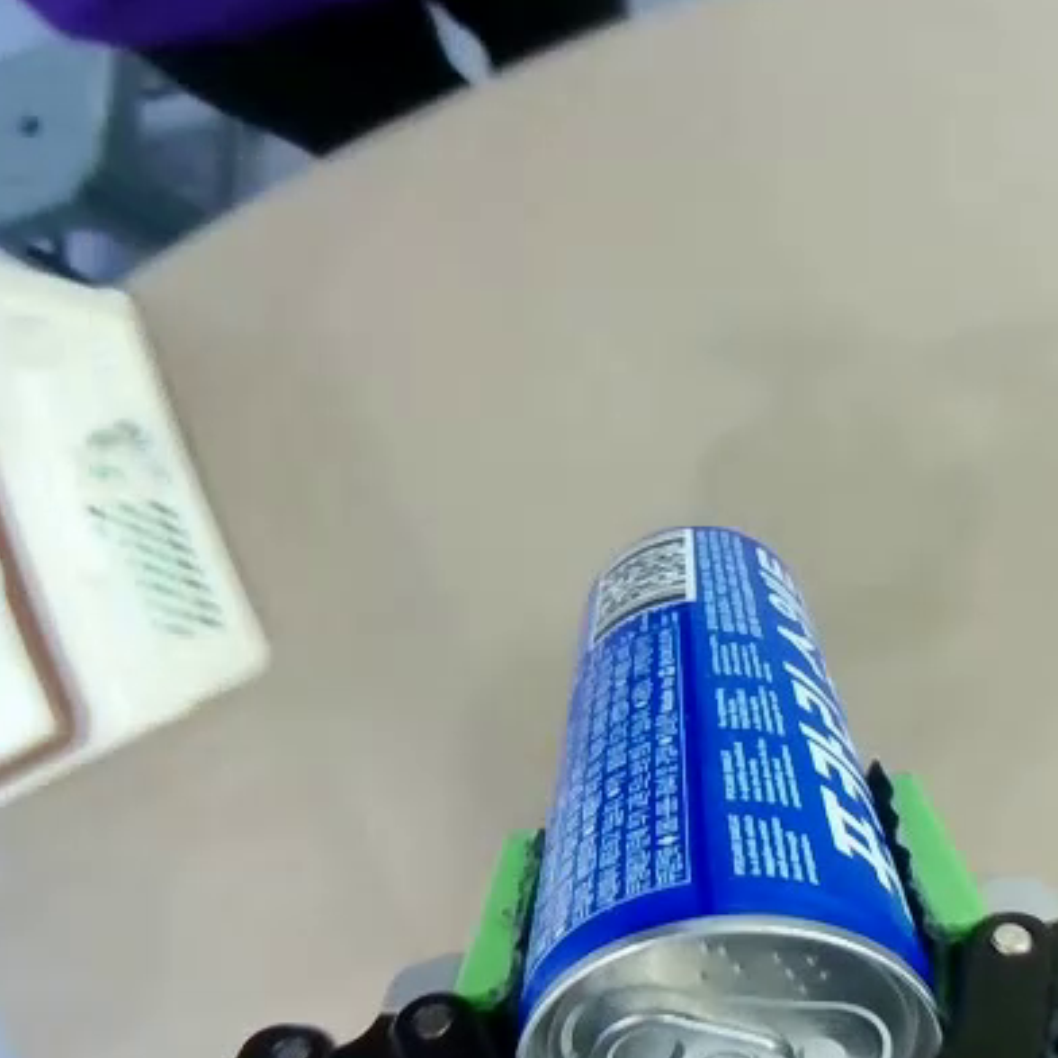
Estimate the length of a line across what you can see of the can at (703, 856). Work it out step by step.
Physical span: about 4.4 cm
Edge pixels: (543, 856), (889, 856)
Apparent span = 889 - 543 = 346 px
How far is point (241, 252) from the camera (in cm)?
52.4
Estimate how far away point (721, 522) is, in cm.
53.9
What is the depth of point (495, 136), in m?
0.514
